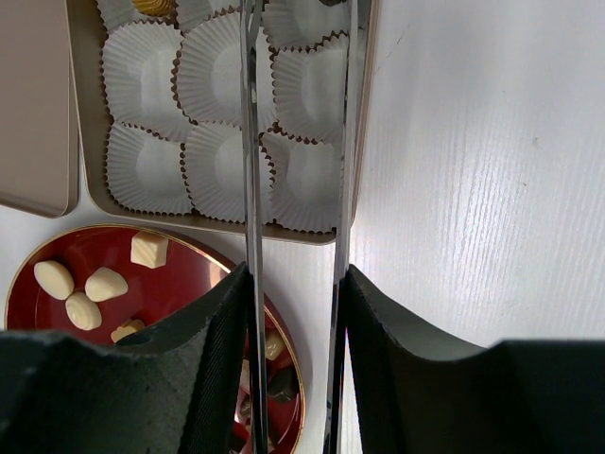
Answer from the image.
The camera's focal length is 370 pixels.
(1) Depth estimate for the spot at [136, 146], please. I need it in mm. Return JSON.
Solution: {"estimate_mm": 287}
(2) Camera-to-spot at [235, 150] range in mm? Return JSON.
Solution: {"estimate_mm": 275}
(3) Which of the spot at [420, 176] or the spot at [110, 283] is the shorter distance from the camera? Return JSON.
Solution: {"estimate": "spot at [420, 176]"}
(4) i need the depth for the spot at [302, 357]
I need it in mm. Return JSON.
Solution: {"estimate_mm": 325}
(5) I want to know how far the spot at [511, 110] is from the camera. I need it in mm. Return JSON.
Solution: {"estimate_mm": 236}
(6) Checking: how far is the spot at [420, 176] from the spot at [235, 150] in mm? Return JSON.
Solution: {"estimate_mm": 135}
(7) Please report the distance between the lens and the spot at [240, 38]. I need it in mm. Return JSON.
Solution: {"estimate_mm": 240}
